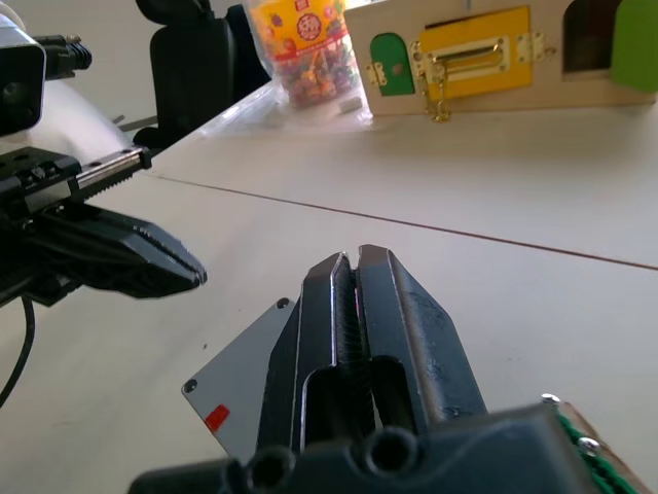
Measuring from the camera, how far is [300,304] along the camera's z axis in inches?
3.08

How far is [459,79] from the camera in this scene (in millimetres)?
383

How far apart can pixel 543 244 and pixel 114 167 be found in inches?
10.38

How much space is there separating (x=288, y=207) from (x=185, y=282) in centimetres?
20.6

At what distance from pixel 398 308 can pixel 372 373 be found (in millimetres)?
12

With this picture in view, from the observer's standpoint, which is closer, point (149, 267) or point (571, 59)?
point (149, 267)

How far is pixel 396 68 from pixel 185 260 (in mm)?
330

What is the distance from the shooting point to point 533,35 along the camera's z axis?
1.100 ft

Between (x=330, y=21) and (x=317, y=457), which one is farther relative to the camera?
(x=330, y=21)

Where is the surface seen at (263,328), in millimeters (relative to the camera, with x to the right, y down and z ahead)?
(-28, 36, 172)

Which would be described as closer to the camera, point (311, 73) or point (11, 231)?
point (11, 231)

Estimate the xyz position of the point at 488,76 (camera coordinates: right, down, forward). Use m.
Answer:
(0.147, -0.155, 0.368)

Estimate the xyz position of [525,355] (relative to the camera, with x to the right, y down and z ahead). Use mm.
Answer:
(104, 59, 211)

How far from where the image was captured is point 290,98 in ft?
1.925

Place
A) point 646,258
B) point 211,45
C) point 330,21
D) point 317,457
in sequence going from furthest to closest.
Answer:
point 211,45 → point 330,21 → point 646,258 → point 317,457

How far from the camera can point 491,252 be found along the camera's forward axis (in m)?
0.274

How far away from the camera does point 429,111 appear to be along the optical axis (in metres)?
0.423

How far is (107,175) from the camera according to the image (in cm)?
19.5

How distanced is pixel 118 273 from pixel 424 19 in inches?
13.65

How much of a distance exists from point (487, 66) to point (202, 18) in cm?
79.7

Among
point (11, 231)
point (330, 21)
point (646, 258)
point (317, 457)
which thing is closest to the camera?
point (317, 457)

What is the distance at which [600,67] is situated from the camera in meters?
0.328

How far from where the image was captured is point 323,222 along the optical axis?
1.131 ft
